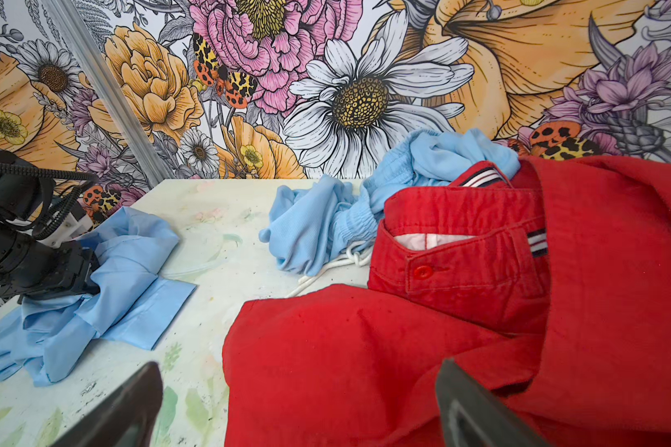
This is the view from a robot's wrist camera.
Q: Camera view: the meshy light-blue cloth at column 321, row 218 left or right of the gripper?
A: Right, I think.
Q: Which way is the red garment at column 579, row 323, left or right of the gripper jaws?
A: It's right for the red garment.
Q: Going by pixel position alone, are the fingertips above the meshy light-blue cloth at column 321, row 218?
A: No.
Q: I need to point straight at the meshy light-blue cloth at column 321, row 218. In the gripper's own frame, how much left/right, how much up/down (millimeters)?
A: Shift 33 mm right and 80 mm down.
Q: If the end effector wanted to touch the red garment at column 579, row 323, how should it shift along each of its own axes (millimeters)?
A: Shift 167 mm right, 37 mm down and 56 mm forward.
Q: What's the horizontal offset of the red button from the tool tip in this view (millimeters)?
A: Probably 106 mm right.
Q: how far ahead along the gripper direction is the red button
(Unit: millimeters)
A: 124 mm from the fingertips.
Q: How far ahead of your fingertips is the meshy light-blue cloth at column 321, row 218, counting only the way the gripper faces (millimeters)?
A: 267 mm.
